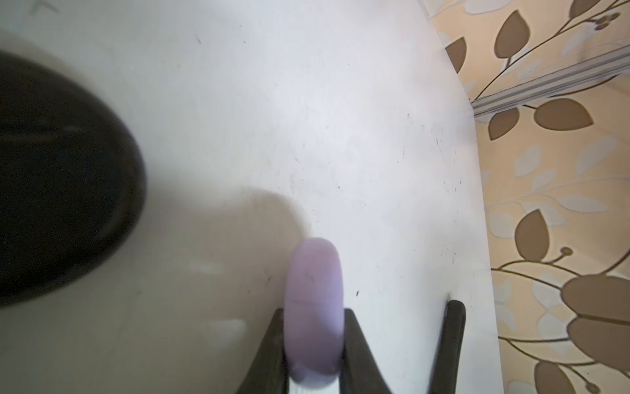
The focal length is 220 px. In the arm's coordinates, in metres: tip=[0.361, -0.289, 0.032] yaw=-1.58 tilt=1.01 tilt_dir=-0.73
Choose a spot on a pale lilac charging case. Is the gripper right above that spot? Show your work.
Pale lilac charging case: pixel (314, 290)
Where the gripper would land: (289, 317)
Gap right in the picture ~ -0.021 m, ignoring height (the point only appears right of the landing spot because of the viewpoint)
Gap up in the picture ~ 0.018 m
Picture right, in the arm's axes = (cos(yaw), sin(yaw)) = (cos(-1.58), sin(-1.58)) = (-0.009, -1.000)
Picture up, in the arm's axes = (-sin(yaw), cos(yaw)) = (1.000, -0.009)
Move = gap right * picture right + gap up * picture up = -0.021 * (-0.009, -1.000) + 0.018 * (1.000, -0.009) = (0.018, 0.021) m
Goal = tip + move = (0.361, -0.289) + (0.018, 0.021) = (0.379, -0.268) m
Distance to move = sqrt(0.018**2 + 0.021**2) = 0.028 m
Lined up (within 0.02 m)? 0.028 >= 0.02, so no
